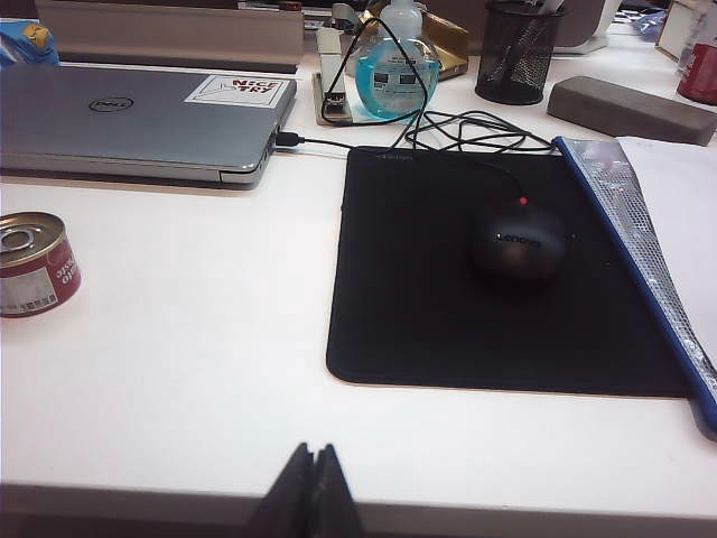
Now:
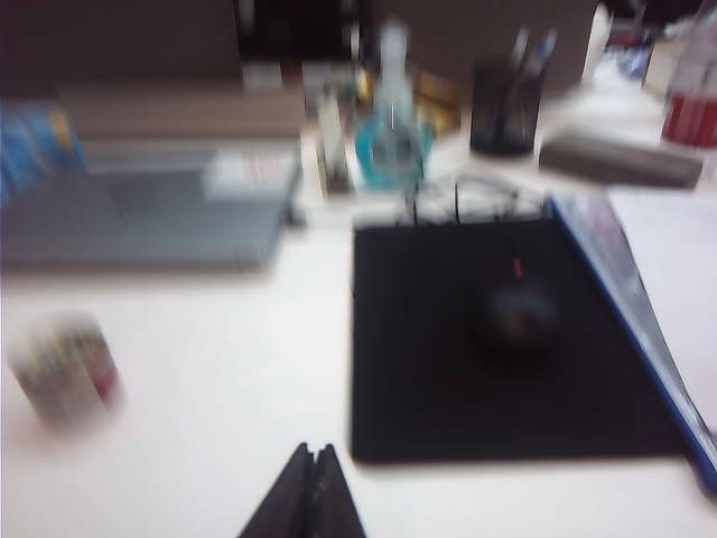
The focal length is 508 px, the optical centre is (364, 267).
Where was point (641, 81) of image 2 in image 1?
[655, 41]
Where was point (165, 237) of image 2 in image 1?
[144, 143]
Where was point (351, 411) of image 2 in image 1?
[333, 327]
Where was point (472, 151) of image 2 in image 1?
[478, 98]
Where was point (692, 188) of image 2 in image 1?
[706, 145]
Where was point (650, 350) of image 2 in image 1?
[656, 288]
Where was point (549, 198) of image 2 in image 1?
[557, 140]
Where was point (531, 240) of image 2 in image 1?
[535, 180]
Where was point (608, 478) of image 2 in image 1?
[604, 409]
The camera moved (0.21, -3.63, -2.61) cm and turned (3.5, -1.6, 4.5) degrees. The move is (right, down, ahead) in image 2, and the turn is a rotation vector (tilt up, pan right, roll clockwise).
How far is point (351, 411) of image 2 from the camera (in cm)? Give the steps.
Match in image 1: (333, 327)
Lens distortion: small
With the camera's turn undone = (333, 327) rotated by (-3.5, 1.6, -4.5) degrees = (353, 360)
Shift in y = 360 - 411 = -51 px
Pixels from centre = 360 - 267 = 93 px
Depth = (focal length · move down - pixels from centre · move ahead) / shift = (508 · (-3.63) - 93 · (-2.61)) / (-51) = (-1844.04 - (-242.73)) / (-51) = -1601.31 / (-51) = 31.4 cm
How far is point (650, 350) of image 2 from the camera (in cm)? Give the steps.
Match in image 1: (656, 288)
Lens distortion: small
With the camera's turn undone = (656, 288) rotated by (-3.5, 1.6, -4.5) degrees = (678, 296)
Shift in y = 296 - 350 = -54 px
Pixels from centre = 296 - 267 = 29 px
Depth = (focal length · move down - pixels from centre · move ahead) / shift = (508 · (-3.63) - 29 · (-2.61)) / (-54) = (-1844.04 - (-75.69)) / (-54) = -1768.35 / (-54) = 32.7 cm
